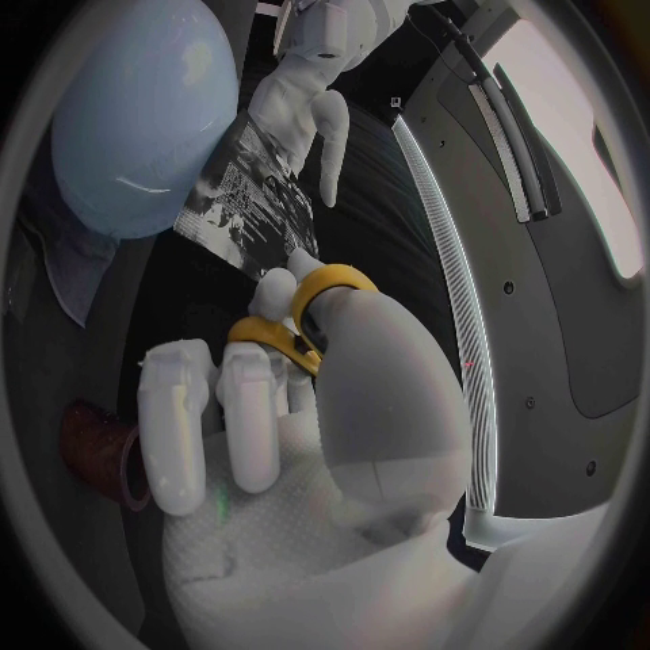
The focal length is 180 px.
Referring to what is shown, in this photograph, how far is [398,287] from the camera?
1002mm

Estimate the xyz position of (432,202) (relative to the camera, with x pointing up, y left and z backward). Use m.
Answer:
(0.908, -1.041, -1.353)

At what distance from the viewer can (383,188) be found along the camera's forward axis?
3.982 feet

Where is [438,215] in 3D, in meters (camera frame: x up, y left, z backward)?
(0.777, -1.050, -1.314)

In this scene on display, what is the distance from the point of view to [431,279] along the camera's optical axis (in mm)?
1186

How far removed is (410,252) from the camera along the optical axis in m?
1.149

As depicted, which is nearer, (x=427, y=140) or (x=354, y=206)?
(x=354, y=206)

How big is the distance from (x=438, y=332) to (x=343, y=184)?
996 millimetres

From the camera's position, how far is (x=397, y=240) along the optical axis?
1110 millimetres

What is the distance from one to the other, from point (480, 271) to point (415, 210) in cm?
68.5

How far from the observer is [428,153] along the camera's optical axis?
4.454 feet

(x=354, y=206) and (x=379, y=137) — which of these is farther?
(x=379, y=137)

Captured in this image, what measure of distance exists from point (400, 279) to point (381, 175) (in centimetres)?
80.2

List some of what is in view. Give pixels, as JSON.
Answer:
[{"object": "packet", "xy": [251, 203]}]

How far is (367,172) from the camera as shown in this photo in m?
1.183

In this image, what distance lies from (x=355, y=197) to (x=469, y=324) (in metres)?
1.085

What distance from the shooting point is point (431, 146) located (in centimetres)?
132.0
